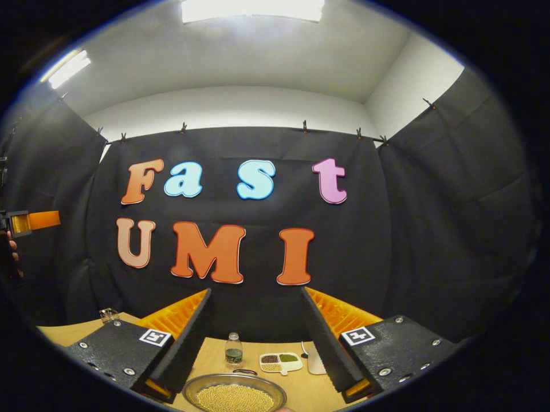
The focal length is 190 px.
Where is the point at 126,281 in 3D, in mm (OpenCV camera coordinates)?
(-760, 430, 670)

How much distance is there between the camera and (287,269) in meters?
0.760

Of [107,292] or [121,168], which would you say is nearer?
[107,292]

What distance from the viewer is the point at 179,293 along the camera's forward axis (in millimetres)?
747

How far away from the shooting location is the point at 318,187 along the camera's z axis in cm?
88.4

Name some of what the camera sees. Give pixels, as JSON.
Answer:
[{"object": "bean-filled pot", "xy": [234, 395]}]

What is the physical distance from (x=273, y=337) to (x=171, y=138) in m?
1.332

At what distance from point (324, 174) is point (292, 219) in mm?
311

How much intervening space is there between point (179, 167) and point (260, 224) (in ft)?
1.778

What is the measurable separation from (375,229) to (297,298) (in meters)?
0.537

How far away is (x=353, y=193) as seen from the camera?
2.928 feet

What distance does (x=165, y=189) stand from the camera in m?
0.842

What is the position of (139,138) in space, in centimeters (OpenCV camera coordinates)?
(-85.4, -53.6, 92.9)

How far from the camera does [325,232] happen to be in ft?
2.699

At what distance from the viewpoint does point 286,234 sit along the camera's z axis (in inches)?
31.67

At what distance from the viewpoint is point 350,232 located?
2.727 feet
